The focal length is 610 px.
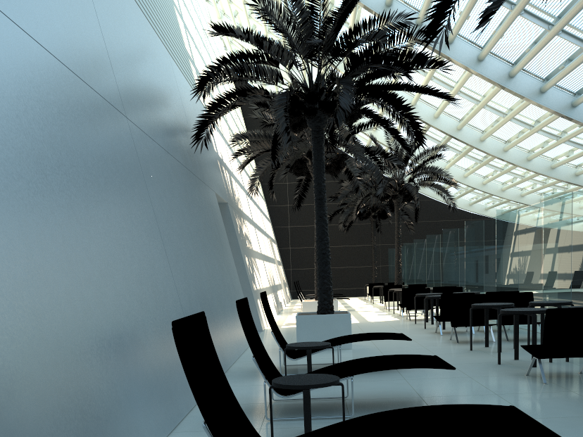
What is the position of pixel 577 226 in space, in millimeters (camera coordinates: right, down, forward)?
(4956, 134, 10653)

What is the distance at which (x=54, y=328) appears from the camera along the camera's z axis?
3.72 m

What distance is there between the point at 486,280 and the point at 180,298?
11070 millimetres

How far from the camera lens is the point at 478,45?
705 inches

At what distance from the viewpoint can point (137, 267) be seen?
19.4 ft

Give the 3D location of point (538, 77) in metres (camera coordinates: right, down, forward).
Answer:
(6.81, -3.79, 17.81)

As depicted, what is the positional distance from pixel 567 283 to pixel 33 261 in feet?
31.5

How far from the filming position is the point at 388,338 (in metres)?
8.23

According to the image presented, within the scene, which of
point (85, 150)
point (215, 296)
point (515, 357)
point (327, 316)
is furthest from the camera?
point (327, 316)

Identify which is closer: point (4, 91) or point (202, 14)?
point (4, 91)

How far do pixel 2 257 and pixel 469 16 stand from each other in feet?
49.8

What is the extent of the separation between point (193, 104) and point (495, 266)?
26.8 feet

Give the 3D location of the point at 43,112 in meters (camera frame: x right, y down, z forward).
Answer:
(-1.79, -0.74, 4.80)

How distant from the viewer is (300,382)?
4.73 metres

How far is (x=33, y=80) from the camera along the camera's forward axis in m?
4.82

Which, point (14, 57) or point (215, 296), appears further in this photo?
point (215, 296)

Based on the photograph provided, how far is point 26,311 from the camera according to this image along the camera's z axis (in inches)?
136

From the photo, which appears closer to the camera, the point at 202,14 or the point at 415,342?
the point at 415,342

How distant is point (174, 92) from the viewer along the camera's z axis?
11908 mm

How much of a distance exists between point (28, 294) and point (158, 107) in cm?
652

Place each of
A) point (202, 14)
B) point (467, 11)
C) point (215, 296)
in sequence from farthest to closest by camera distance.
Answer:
point (202, 14)
point (467, 11)
point (215, 296)

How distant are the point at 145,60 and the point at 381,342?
20.8ft

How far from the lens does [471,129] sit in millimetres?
23755
